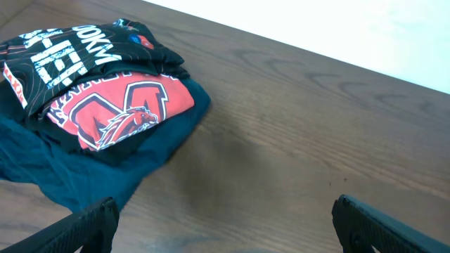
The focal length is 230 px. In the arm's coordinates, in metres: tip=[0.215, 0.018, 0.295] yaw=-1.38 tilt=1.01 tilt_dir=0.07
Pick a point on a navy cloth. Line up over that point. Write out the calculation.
Navy cloth: at (75, 179)
Spot straight below the gripper: (186, 248)
Offset right in the image ≈ -0.157 m
Offset up in the image ≈ 0.073 m
Image right, in the arm's axes = (cos(yaw), sin(yaw)) = (cos(-1.38), sin(-1.38)) = (0.190, -0.982)
Image up, in the arm's axes = (-sin(yaw), cos(yaw)) = (0.982, 0.190)
Move = offset right * image right + offset up * image up = -0.157 * (0.190, -0.982) + 0.073 * (0.982, 0.190) = (0.042, 0.168) m
Target = tip + move = (0.215, 0.018) + (0.042, 0.168) = (0.257, 0.186) m
Length of the move = sqrt(0.042^2 + 0.168^2) = 0.173 m
Lined up to begin with (within 0.02 m)? 0.173 >= 0.02, so no
